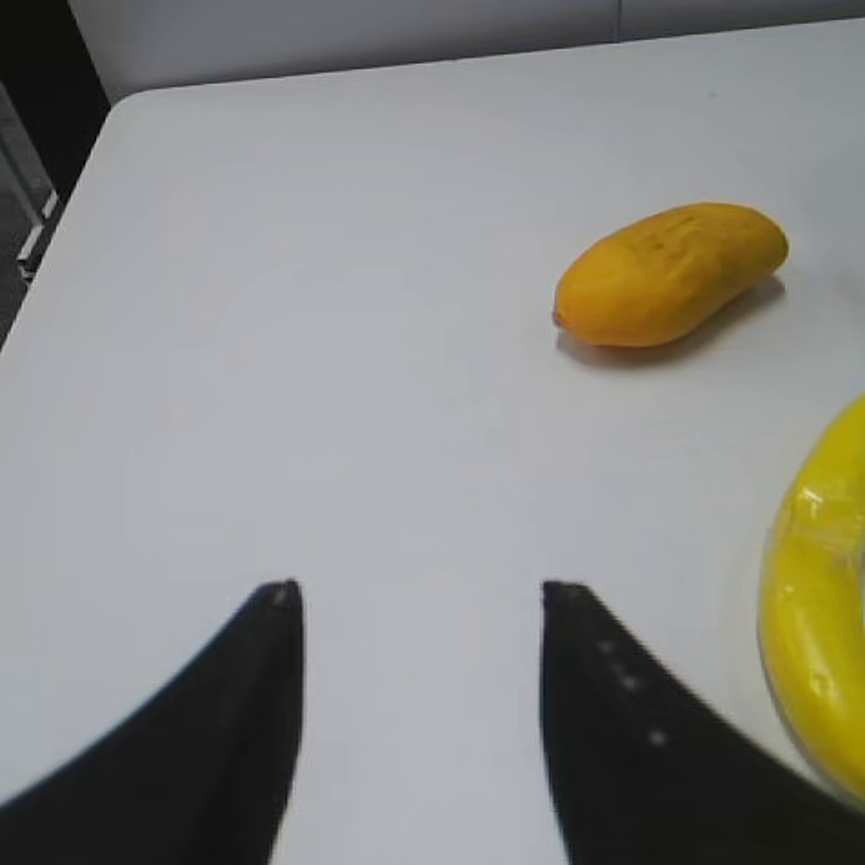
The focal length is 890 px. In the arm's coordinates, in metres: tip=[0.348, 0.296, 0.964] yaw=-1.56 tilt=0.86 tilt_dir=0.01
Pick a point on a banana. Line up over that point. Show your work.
Banana: at (844, 713)
Where the gripper would land: (408, 804)
Offset right in the picture ≈ 0.132 m
Offset up in the picture ≈ 0.024 m
Picture right, in the arm's axes = (cos(yaw), sin(yaw)) = (cos(-1.56), sin(-1.56)) = (0.011, -1.000)
Picture up, in the arm's axes = (-sin(yaw), cos(yaw)) = (1.000, 0.011)
Move = offset right * picture right + offset up * picture up = 0.132 * (0.011, -1.000) + 0.024 * (1.000, 0.011) = (0.025, -0.132) m
Goal = tip + move = (0.348, 0.296) + (0.025, -0.132) = (0.373, 0.164) m
Length of the move = sqrt(0.025^2 + (-0.132)^2) = 0.134 m
Lined up to begin with (within 0.02 m)? 0.134 >= 0.02, so no
